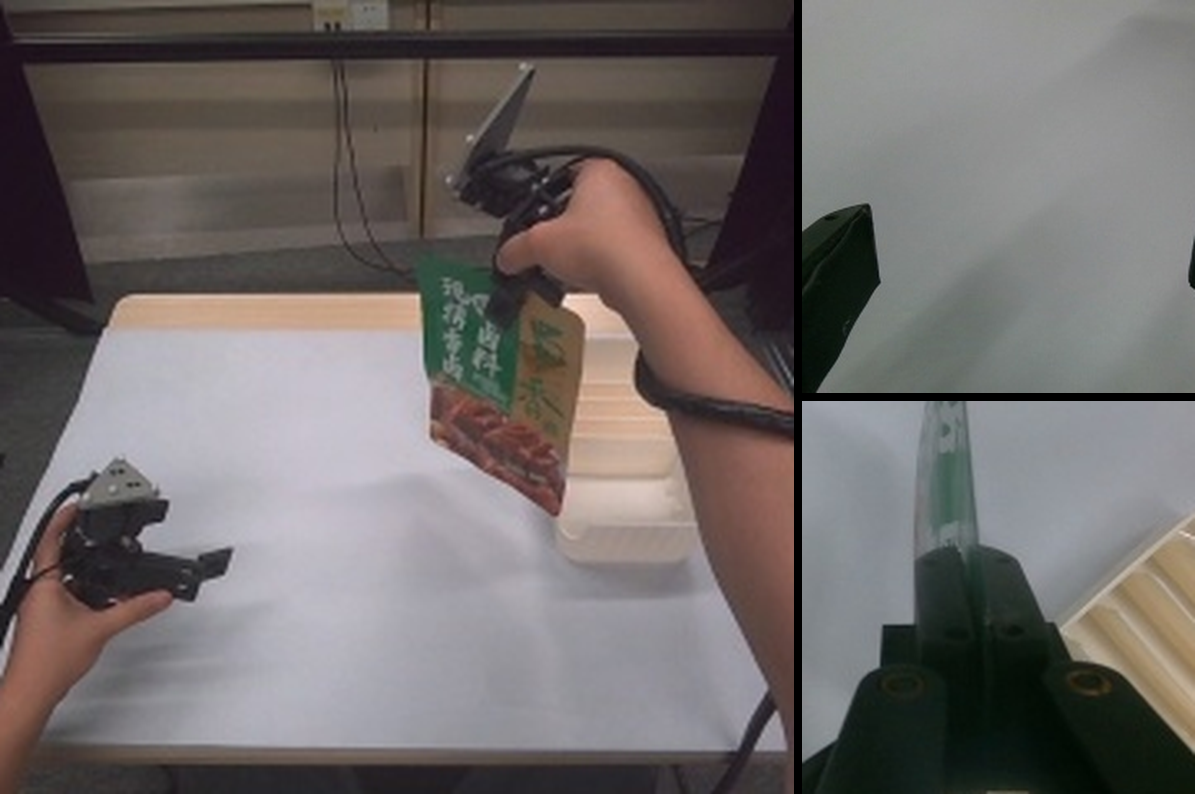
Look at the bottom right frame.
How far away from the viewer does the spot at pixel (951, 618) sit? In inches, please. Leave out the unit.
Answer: 3.5
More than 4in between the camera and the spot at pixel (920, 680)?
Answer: Nope.
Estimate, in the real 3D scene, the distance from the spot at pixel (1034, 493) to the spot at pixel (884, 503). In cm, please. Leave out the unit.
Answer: 9.1
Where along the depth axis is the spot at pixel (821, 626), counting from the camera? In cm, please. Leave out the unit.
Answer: 33.6
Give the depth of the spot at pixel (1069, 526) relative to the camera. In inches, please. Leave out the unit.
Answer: 13.7
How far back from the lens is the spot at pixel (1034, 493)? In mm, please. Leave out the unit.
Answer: 343
